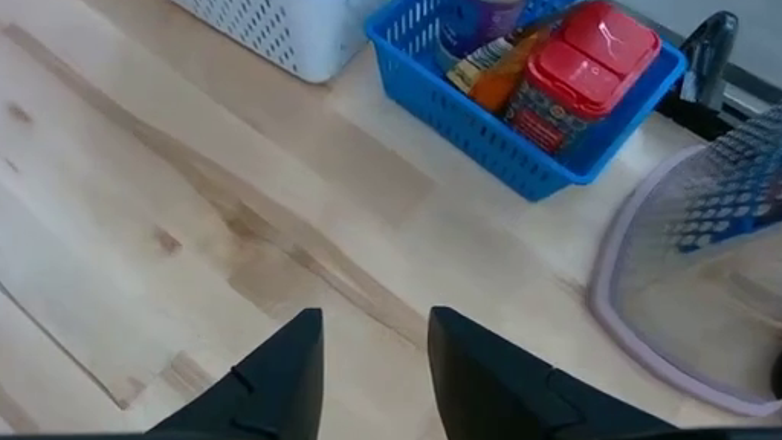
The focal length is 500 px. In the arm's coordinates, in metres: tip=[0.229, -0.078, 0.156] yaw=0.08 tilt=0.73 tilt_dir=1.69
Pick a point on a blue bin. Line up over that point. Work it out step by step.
Blue bin: pixel (477, 135)
Going straight down, the gripper lands at: (372, 399)
Gap right in the picture ≈ 0.064 m
Gap up in the picture ≈ 0.144 m
Picture right, in the arm's axes = (cos(yaw), sin(yaw)) = (cos(0.08), sin(0.08)) = (0.997, 0.080)
Picture up, in the arm's axes = (-sin(yaw), cos(yaw)) = (-0.080, 0.997)
Move = gap right * picture right + gap up * picture up = 0.064 * (0.997, 0.080) + 0.144 * (-0.080, 0.997) = (0.052, 0.149) m
New position = tip + move = (0.229, -0.078) + (0.052, 0.149) = (0.281, 0.071) m
Length of the move = sqrt(0.052^2 + 0.149^2) = 0.158 m
Lined up to begin with (within 0.02 m)? 0.158 >= 0.02, so no
